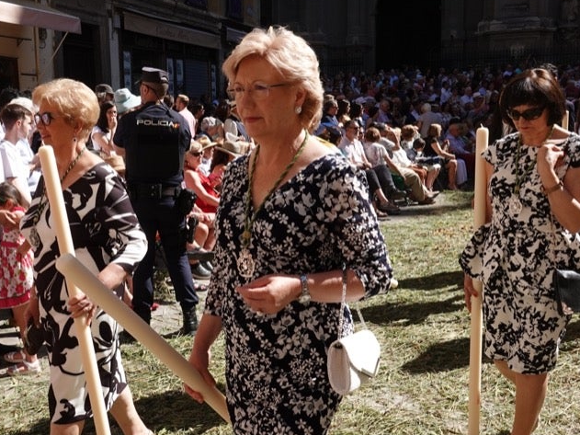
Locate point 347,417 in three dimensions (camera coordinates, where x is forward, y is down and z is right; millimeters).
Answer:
(4023, 1205, 345)

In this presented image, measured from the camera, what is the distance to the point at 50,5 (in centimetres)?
1567

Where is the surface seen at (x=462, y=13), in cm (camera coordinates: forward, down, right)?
(2984, -899, 757)

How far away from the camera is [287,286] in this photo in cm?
194

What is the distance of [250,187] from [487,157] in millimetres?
1660

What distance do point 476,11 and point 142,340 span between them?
30.3 meters

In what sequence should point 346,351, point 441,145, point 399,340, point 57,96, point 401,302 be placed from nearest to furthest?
point 346,351 < point 57,96 < point 399,340 < point 401,302 < point 441,145

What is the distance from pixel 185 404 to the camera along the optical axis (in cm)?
420

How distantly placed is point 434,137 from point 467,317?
8.48 metres

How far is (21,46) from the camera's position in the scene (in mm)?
15581

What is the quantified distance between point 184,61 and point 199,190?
54.5 feet

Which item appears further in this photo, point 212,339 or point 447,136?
point 447,136

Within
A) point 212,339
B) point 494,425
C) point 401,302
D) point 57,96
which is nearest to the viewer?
point 212,339

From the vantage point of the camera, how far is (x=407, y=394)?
4340 mm

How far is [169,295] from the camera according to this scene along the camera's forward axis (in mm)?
6732

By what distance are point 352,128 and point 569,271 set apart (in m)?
7.94

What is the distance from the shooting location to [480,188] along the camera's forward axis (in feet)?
11.2

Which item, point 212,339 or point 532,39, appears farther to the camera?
point 532,39

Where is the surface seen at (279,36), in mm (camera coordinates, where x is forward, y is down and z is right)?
(2058, -562, -34)

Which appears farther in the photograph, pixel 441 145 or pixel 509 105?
pixel 441 145

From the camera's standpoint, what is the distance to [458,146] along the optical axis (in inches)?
576

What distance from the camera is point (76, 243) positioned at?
297 centimetres

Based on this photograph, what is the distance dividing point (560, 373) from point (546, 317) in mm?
1740
